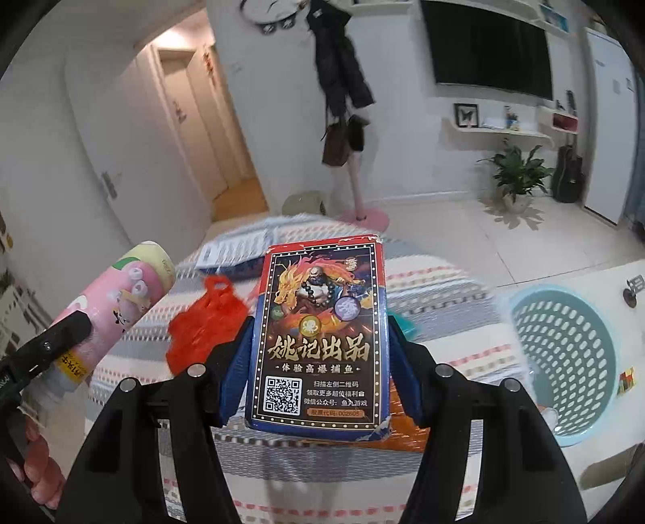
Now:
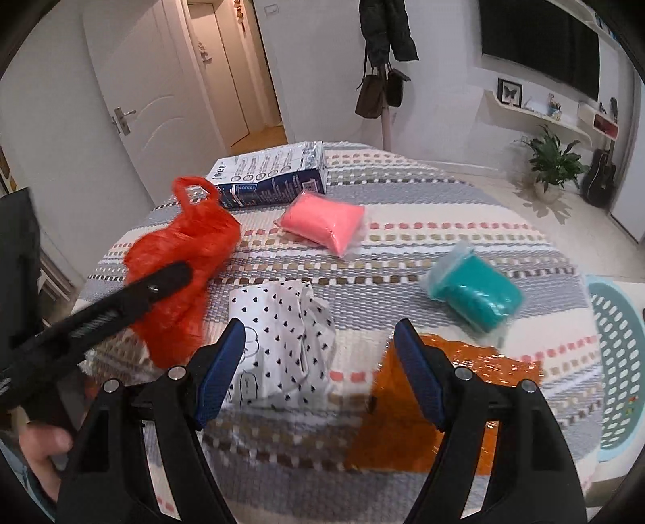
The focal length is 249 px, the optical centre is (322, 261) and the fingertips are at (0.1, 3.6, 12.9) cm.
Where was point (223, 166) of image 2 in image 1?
[209, 250]
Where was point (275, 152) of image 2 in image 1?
[245, 238]
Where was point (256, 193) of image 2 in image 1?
[235, 273]
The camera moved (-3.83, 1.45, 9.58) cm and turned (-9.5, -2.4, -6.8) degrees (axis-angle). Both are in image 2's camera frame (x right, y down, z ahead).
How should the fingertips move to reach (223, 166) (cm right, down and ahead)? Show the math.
Same point in image 1: (209, 250)
Lens distortion: too large to triangulate
Estimated depth ≈ 25.4 cm
Right of the camera ≈ -11.3 cm
Down from the camera ≈ -10.9 cm
Offset = (right, down, depth) - fingertips = (-11.3, -10.9, 25.4) - (0.1, 3.6, 12.9) = (-11.4, -14.5, 12.5) cm
Would closing now pinch that exact spot? no
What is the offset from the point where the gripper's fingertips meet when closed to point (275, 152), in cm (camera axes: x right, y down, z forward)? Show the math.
Same point in image 1: (245, 238)
Lens distortion: too large to triangulate
Estimated depth ≈ 24.9 cm
Right of the camera ≈ -5.1 cm
Down from the camera ≈ -11.9 cm
Offset = (right, down, depth) - fingertips = (-5.1, -11.9, 24.9) - (0.1, 3.6, 12.9) = (-5.2, -15.5, 12.0) cm
Would closing now pinch that exact spot? no
